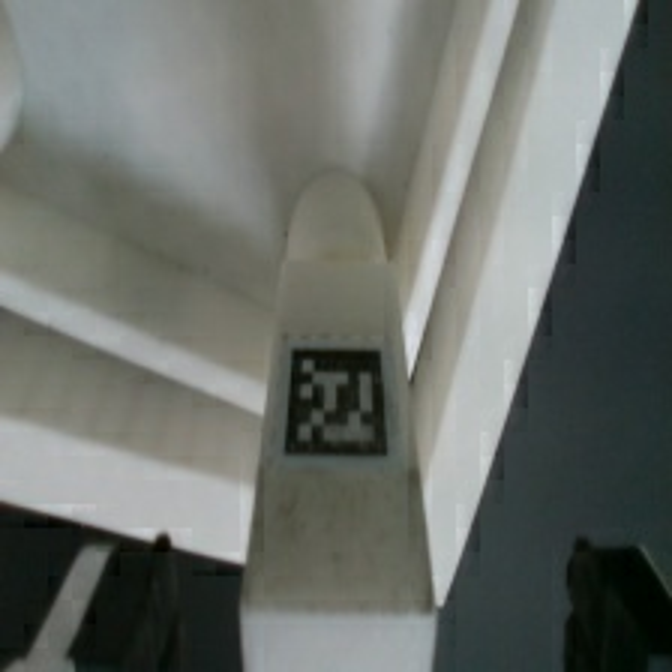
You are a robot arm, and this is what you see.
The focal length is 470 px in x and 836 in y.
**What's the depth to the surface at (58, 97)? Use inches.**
5.5in.

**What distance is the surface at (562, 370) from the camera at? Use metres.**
0.183m.

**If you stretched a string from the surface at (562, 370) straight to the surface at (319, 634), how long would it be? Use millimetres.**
141mm.

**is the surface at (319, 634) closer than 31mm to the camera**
Nope.

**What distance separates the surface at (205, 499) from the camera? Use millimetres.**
157mm.

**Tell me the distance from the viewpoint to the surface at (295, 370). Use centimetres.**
10.3cm.

